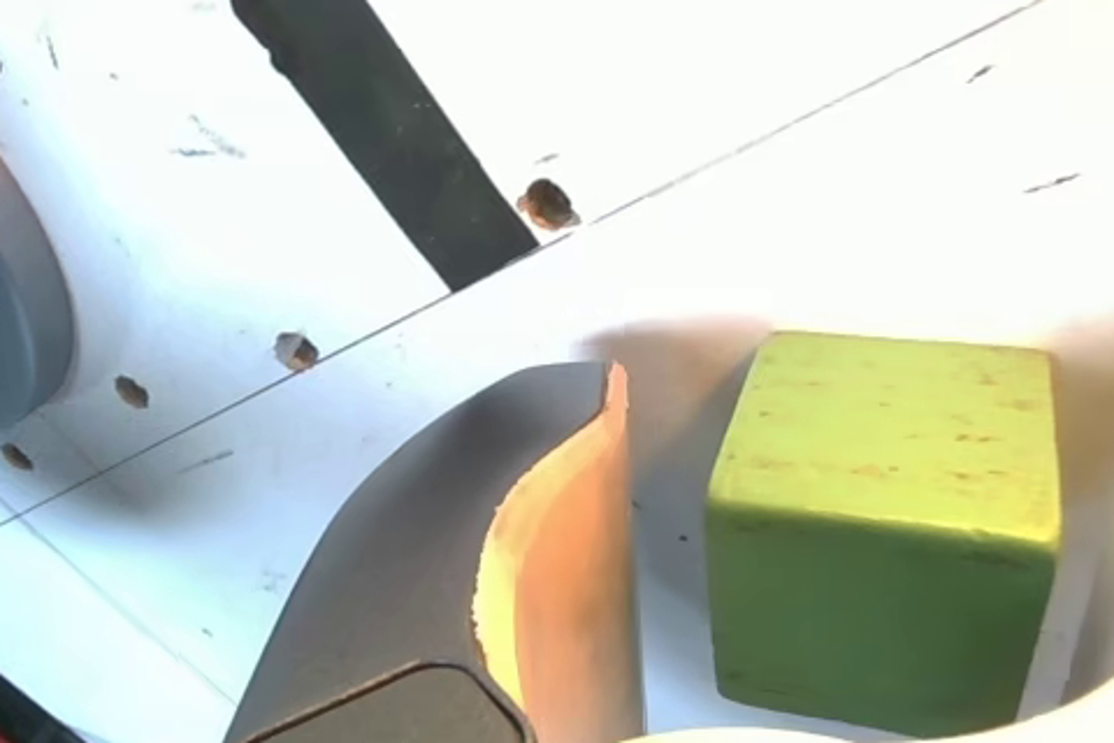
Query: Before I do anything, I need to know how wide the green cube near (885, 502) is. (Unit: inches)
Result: 1.6 in
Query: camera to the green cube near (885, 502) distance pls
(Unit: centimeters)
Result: 10.5 cm
